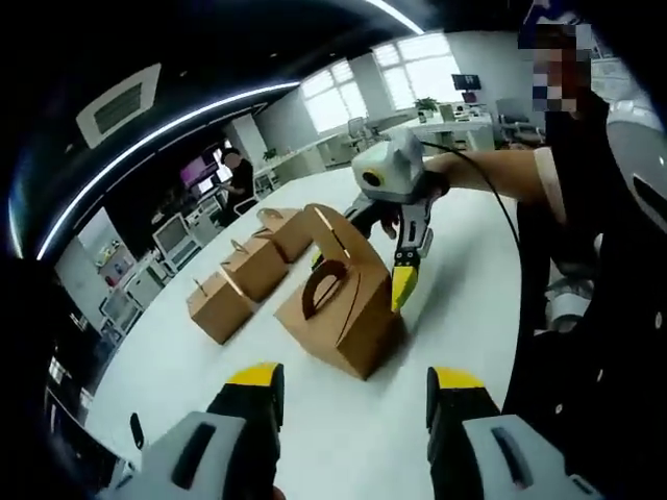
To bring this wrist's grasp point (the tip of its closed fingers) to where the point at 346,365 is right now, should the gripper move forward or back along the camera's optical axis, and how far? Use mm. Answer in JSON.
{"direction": "forward", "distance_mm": 79}

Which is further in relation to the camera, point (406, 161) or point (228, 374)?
point (228, 374)

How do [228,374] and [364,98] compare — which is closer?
[228,374]

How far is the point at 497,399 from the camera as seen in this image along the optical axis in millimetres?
151

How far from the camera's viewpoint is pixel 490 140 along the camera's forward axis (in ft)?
6.204

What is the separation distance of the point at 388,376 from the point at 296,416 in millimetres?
118

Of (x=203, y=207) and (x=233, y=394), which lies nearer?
(x=233, y=394)

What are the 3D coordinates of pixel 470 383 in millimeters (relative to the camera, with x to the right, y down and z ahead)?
(56, 53, 81)

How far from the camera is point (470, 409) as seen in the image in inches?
2.51

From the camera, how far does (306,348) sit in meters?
0.248

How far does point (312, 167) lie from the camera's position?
13.050 feet

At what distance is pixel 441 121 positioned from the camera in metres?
1.735

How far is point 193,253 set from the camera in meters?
2.134

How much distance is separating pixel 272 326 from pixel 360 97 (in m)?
5.305

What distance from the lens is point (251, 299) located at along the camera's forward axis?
0.413 m

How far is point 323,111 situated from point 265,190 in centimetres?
250.0

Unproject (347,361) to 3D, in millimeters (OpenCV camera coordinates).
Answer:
(-2, 87, 194)

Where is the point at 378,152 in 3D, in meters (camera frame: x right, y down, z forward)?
(0.032, -0.129, 0.217)

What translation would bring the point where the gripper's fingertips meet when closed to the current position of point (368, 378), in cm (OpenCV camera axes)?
(2.3, 7.2, 10.0)

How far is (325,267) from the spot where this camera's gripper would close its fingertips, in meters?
0.109

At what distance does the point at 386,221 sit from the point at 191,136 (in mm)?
6320

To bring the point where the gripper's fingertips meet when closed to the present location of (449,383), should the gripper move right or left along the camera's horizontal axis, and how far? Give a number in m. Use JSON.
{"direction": "right", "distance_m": 0.048}

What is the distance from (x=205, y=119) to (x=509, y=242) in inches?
231.41

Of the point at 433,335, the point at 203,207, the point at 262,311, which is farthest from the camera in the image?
the point at 203,207

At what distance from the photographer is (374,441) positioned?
0.545ft

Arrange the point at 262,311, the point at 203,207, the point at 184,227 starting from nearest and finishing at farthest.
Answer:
1. the point at 262,311
2. the point at 184,227
3. the point at 203,207

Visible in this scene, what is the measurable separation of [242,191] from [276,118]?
181.93 inches
